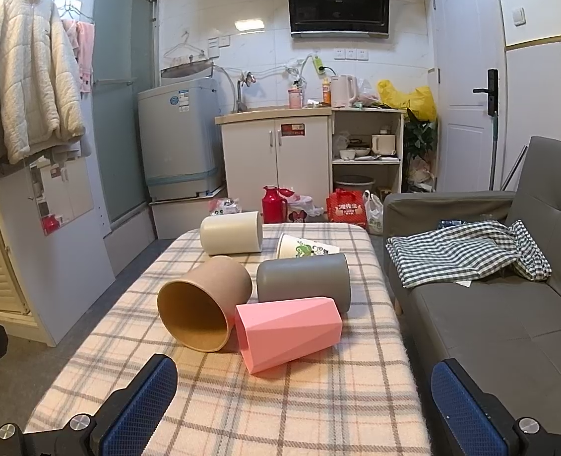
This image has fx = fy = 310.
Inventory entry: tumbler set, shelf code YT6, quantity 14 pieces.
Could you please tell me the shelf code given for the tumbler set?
The shelf code for the tumbler set is YT6.
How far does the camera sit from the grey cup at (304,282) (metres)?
0.324 metres
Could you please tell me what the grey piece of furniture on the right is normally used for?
It is normally used for sitting or lounging on.
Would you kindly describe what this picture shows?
Several cups lie on their sides on a plaid-covered surface in a small room, with a sofa on the right and a kitchen counter at the back.
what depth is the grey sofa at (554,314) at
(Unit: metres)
0.530 metres
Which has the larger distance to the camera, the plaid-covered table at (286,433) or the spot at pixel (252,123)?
The spot at pixel (252,123)
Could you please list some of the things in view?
Cups, plaid cloth, sofa, door, counter, hanging jacket
